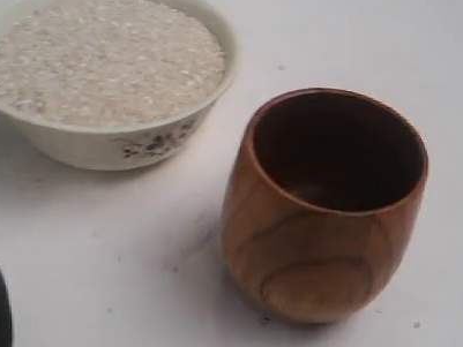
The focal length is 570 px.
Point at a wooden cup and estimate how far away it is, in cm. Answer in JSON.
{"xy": [325, 190], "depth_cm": 25.5}
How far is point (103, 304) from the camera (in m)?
0.237
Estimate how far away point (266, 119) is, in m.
0.215
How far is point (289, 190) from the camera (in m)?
0.256
